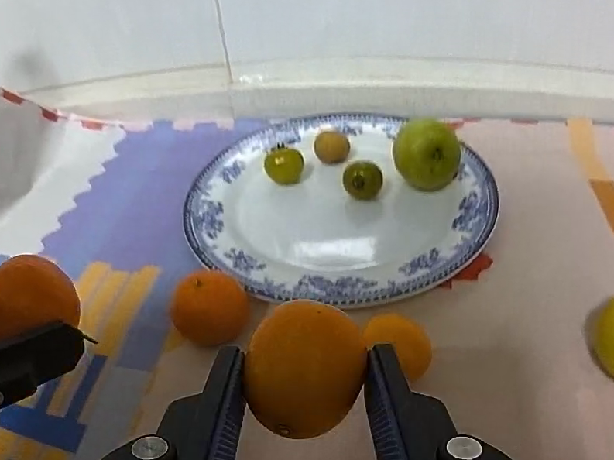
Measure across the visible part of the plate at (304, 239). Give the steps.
Actual size: about 21.3 cm
Edge pixels: (187, 197), (495, 222)
Size in pixels = sqrt((495 - 187)^2 + (222 - 197)^2) = 309 px
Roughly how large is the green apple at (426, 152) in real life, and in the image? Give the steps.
Actual size: about 5.0 cm
Edge pixels: (426, 118), (426, 190)
Size in pixels = 190 - 118 = 72 px
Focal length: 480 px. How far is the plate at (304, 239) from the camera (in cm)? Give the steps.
Depth = focal length * actual size / size in pixels = 480 * 21.3 / 309 = 33.1 cm
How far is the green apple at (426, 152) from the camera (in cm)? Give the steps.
Depth = focal length * actual size / size in pixels = 480 * 5.0 / 72 = 33.3 cm
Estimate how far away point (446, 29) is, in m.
0.365
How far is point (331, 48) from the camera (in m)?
0.396
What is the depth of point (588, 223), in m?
0.293
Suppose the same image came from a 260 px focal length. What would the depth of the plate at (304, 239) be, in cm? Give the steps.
Depth = focal length * actual size / size in pixels = 260 * 21.3 / 309 = 17.9 cm
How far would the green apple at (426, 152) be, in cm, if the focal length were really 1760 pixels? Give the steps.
Depth = focal length * actual size / size in pixels = 1760 * 5.0 / 72 = 122.2 cm
